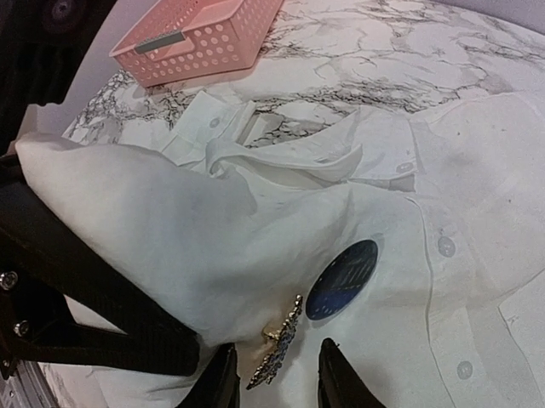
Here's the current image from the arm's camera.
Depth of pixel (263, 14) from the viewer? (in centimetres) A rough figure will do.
roughly 35 cm
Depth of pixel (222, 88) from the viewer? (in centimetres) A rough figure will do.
roughly 33 cm
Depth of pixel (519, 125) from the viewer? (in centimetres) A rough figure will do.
roughly 20 cm
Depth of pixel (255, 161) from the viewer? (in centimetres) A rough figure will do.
roughly 24 cm
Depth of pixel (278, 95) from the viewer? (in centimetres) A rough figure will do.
roughly 30 cm
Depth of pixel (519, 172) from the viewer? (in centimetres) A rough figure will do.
roughly 18 cm
